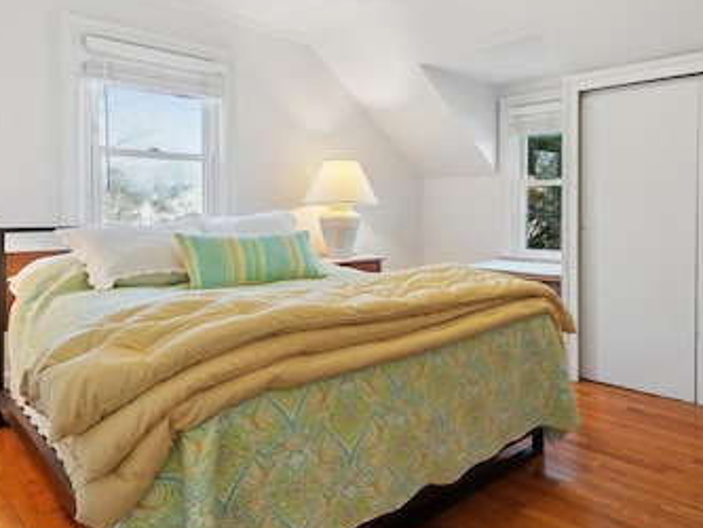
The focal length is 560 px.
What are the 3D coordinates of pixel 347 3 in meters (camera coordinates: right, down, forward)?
(-0.01, -1.65, 3.48)

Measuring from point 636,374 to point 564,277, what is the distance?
71cm

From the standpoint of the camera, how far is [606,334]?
3.25 meters

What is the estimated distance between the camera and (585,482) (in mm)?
2156

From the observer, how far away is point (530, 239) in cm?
429

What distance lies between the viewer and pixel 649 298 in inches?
118

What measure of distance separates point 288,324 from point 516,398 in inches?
41.4

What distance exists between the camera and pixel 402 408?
178 centimetres

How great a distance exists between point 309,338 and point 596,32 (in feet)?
8.04

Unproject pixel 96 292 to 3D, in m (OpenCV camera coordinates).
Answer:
(-1.02, 0.10, 2.67)

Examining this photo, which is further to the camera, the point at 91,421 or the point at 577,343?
the point at 577,343

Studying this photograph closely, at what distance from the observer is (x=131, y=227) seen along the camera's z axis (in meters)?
3.00

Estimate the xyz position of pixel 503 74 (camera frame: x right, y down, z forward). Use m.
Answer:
(1.14, -1.41, 3.93)

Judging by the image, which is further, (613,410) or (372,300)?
(613,410)

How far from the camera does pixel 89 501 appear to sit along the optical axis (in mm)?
1348

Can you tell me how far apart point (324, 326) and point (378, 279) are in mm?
671

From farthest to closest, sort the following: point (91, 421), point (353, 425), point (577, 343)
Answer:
point (577, 343) → point (353, 425) → point (91, 421)

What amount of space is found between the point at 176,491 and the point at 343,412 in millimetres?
432

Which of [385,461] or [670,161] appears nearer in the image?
[385,461]

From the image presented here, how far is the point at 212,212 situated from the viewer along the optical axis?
3938 mm

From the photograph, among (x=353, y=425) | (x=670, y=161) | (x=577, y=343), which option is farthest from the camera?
(x=577, y=343)

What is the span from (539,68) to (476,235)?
1439 mm

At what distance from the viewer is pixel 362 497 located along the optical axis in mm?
1681
